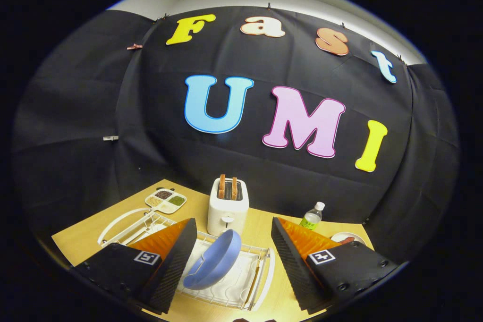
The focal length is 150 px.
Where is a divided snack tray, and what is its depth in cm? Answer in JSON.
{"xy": [165, 199], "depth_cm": 58.3}
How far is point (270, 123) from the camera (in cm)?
63.3
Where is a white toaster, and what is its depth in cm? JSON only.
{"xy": [227, 211], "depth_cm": 41.2}
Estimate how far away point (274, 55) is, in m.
0.54
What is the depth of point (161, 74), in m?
0.65
